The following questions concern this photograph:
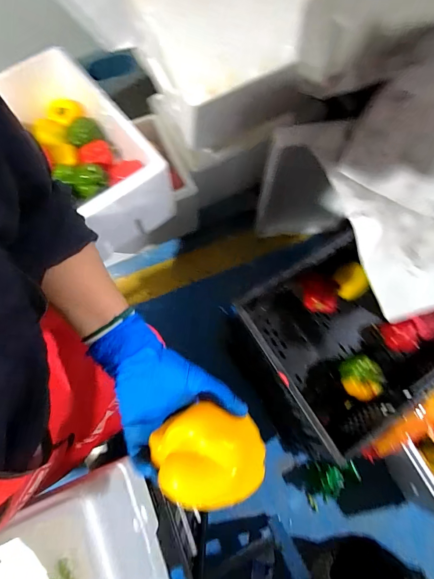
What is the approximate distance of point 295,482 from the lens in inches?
43.46

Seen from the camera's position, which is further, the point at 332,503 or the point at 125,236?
the point at 332,503

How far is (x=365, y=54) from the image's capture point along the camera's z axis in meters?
0.671

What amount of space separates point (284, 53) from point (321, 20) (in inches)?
3.92

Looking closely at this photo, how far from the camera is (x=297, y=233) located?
131.4 centimetres

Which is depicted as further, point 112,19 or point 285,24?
point 112,19

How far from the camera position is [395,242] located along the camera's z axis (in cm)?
81.4

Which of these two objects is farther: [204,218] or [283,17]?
[204,218]

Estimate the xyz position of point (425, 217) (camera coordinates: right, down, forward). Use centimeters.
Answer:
(46.5, -16.1, 75.0)

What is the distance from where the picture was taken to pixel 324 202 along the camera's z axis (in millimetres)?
1238

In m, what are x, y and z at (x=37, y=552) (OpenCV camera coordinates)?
(-0.288, 0.421, 0.537)

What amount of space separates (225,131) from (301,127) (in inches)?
8.75

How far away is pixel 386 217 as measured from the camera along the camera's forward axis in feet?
2.640

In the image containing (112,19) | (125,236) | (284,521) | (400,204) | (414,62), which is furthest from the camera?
(112,19)

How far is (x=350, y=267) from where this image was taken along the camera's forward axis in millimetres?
918

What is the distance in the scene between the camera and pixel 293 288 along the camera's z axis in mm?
945

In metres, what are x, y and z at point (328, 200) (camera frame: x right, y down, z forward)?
(0.406, -0.326, 1.225)

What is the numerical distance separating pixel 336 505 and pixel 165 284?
95.1cm

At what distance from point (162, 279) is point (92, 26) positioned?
118.6 centimetres

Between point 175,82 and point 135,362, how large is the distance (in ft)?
2.304

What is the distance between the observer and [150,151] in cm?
82.6

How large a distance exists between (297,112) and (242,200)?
1.196 feet

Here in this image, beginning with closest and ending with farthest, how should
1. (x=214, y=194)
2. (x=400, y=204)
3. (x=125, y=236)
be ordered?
(x=400, y=204) → (x=125, y=236) → (x=214, y=194)
